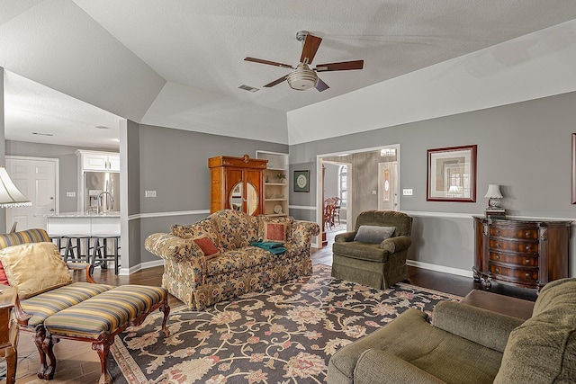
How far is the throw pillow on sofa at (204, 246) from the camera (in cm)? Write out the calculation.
Endpoints: (198, 236), (215, 257)
Physical size ≈ 31.2 cm
Apparent size = √((215 - 198)² + (257 - 236)²) = 27 px
Focal length ≈ 300 px
Distance = focal length · physical size / apparent size = 300 · 31.2 / 27 = 346.7 cm
